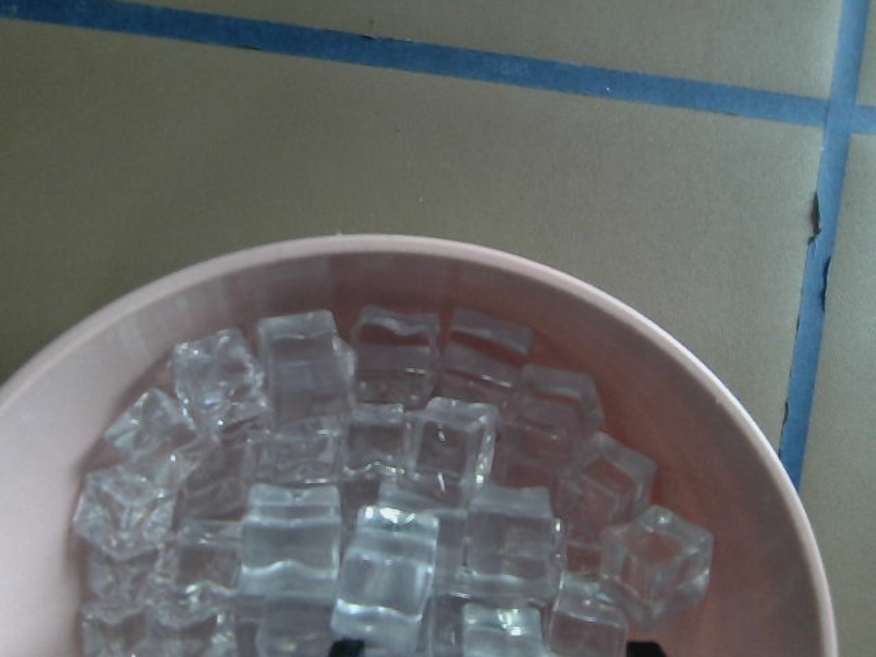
Q: How wide does the ice at [654, 567] measure? [cm] Leave out the unit.
A: 3.2
Q: Find the distance between the ice at [654, 567] and the camera. [cm] Leave out the unit.
A: 17.6
